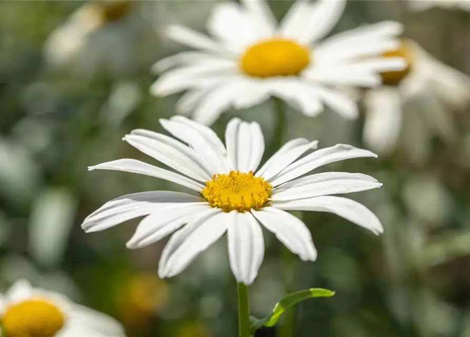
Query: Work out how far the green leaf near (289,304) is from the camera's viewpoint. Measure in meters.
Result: 0.223 m
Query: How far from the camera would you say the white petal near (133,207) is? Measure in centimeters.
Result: 22.8 cm
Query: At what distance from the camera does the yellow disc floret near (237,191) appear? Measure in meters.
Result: 0.238 m
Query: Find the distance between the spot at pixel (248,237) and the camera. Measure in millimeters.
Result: 218 mm
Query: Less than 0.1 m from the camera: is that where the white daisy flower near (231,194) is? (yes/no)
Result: No
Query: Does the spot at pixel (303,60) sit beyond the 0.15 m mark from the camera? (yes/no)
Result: Yes
